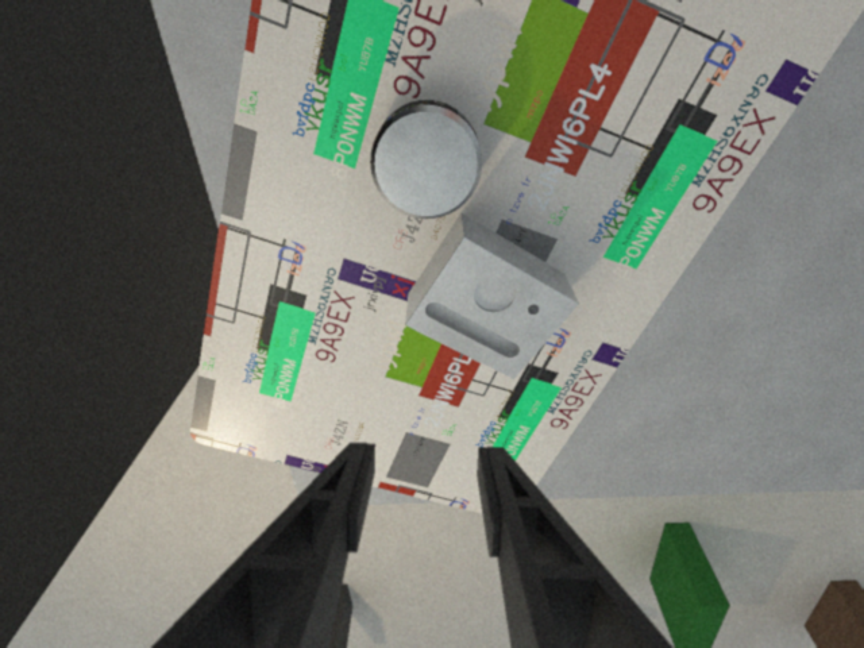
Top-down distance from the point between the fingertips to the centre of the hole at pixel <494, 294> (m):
0.106
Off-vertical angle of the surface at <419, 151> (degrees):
90
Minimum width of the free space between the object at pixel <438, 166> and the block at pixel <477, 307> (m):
0.013
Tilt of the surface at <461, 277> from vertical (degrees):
90
